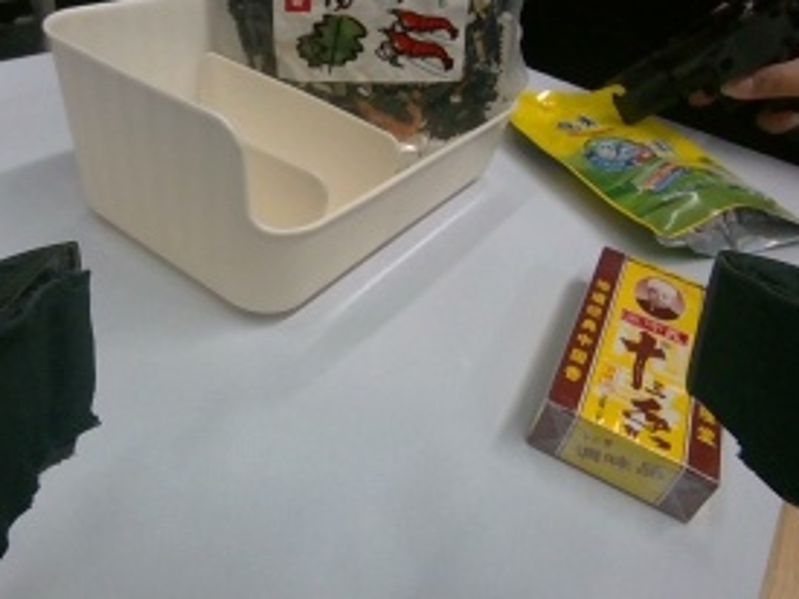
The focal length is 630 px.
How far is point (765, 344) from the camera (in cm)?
6.9
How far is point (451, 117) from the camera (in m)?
0.35
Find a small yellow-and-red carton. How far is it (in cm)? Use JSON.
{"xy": [623, 425], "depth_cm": 21.5}
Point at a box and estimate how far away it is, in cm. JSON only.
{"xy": [242, 175], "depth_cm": 21.6}
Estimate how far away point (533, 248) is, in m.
0.34
